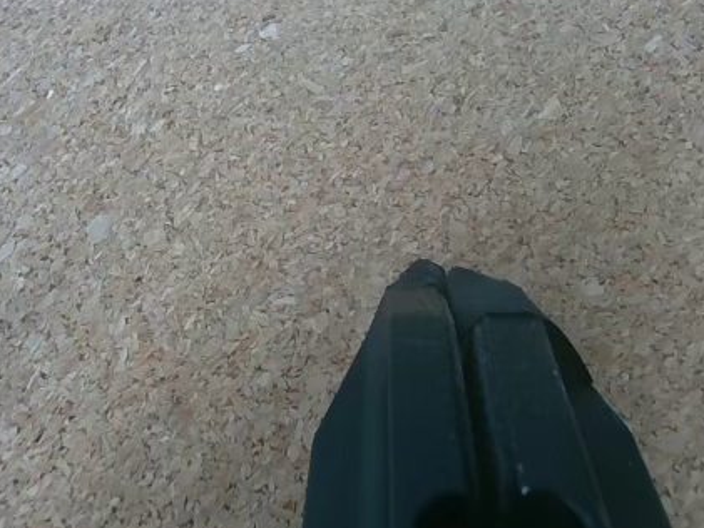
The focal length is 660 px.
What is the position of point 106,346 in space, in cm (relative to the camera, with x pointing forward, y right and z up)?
(11.2, -4.1, -1.4)

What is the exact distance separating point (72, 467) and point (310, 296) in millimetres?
44

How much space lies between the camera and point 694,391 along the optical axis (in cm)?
9.2

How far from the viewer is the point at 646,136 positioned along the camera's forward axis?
112 millimetres

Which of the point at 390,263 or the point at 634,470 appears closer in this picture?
the point at 634,470

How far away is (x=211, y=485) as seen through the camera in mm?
99

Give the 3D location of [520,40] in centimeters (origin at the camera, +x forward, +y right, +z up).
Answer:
(12.6, 3.3, 4.4)

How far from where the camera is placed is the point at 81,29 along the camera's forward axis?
0.15m

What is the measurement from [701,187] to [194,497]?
94 mm

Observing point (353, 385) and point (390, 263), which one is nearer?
point (353, 385)

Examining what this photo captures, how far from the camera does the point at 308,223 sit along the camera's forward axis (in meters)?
0.12

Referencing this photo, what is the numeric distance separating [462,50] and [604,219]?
46 mm

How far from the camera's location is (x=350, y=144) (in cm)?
12.2

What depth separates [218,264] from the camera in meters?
0.12

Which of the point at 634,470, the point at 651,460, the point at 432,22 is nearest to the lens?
the point at 634,470

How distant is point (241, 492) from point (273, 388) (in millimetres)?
16

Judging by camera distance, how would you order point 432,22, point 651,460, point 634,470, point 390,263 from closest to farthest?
1. point 634,470
2. point 651,460
3. point 390,263
4. point 432,22

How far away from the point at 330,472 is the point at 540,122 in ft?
0.26

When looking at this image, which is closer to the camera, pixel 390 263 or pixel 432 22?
pixel 390 263

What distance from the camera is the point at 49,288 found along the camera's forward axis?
0.391 ft

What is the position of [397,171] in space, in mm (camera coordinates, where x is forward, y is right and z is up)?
(118, 8, 17)

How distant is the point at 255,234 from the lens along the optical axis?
11.7 centimetres

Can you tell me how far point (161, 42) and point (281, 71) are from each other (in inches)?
1.19
